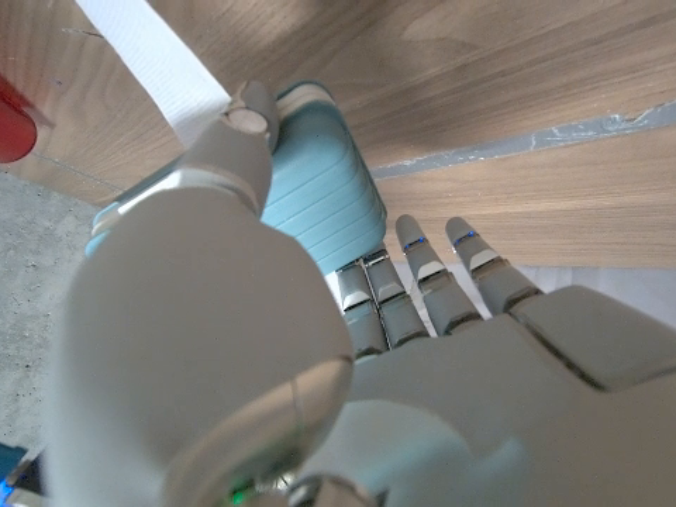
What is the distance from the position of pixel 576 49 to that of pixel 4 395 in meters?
0.923

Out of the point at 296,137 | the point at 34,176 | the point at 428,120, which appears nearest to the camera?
the point at 296,137

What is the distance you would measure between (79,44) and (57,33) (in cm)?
1.1

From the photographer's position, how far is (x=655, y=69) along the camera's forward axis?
5.31 inches

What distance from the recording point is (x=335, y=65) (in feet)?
0.620

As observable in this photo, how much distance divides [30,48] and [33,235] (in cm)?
55.0

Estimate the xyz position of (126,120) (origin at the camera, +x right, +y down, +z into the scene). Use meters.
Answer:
(-0.200, -0.116, 0.326)

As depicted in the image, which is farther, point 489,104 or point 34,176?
point 34,176

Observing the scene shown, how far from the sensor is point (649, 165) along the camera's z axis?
0.618ft

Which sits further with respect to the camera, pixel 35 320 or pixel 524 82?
pixel 35 320

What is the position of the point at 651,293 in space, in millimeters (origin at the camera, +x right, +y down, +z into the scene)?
(356, 42, 319)

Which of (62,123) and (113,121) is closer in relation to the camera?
(113,121)

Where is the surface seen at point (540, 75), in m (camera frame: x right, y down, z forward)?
(0.106, -0.086, 0.156)

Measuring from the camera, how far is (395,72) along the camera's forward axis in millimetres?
181

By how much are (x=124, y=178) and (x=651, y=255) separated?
0.676 meters

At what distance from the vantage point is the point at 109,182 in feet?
1.759

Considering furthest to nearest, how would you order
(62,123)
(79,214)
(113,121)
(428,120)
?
(79,214) > (62,123) > (113,121) > (428,120)

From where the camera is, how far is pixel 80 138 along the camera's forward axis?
399 mm

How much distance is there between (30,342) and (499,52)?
0.863 meters

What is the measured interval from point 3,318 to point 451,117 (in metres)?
0.825

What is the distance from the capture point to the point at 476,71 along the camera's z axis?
0.164 meters

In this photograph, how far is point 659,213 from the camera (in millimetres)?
231

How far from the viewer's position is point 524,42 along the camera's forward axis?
143mm
